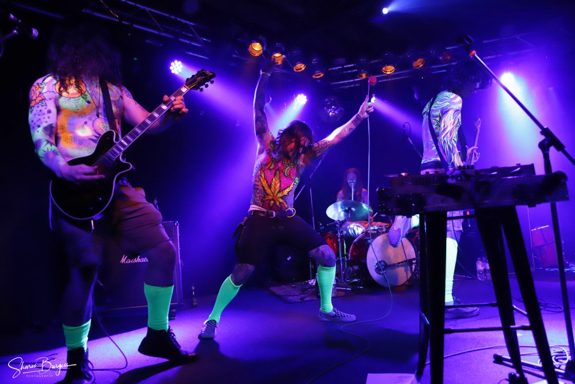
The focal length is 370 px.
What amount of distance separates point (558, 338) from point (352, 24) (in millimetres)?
5869

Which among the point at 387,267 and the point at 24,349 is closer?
the point at 24,349

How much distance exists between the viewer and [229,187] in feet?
23.9

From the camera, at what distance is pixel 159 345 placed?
278 cm

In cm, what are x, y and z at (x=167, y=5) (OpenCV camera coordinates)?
(-191, -295, 582)

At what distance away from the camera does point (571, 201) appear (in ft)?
25.8

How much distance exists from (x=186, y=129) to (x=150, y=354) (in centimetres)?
463

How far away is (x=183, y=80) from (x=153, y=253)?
14.7ft

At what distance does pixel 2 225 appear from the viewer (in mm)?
4566

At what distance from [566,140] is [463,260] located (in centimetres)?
355

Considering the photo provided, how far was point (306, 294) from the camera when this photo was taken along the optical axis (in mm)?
5773

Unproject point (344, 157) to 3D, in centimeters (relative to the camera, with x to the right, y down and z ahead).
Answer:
(139, -84, 896)

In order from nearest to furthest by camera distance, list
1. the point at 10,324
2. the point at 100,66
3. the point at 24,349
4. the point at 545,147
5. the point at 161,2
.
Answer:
the point at 545,147
the point at 100,66
the point at 24,349
the point at 10,324
the point at 161,2

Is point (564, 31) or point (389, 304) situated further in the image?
point (564, 31)

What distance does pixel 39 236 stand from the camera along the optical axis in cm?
475

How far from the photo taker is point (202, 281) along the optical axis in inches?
264

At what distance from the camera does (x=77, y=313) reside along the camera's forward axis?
2.46 metres

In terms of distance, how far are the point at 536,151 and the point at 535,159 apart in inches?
7.3

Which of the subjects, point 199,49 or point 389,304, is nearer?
point 389,304

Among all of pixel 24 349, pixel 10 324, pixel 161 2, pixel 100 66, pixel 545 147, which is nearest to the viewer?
pixel 545 147

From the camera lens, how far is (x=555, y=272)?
665 cm

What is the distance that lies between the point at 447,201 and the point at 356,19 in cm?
535

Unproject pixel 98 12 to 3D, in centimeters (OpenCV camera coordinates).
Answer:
(-252, -238, 490)
